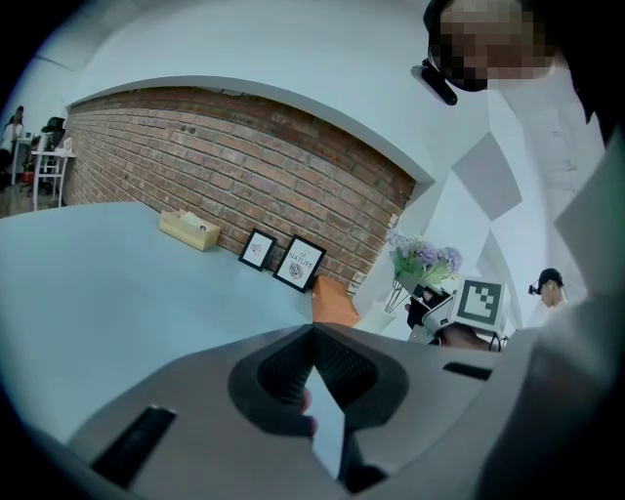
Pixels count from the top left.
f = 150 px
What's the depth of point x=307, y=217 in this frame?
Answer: Maybe 60.3 cm.
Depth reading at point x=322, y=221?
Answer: Its depth is about 61.1 cm.
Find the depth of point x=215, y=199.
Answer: I'd say 55.9 cm.
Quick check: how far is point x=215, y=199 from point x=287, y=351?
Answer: I get 69.4 cm.
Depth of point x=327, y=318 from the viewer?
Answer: It's 43.3 cm away.
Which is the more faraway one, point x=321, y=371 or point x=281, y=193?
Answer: point x=281, y=193
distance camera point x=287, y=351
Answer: Maybe 7.4 cm.
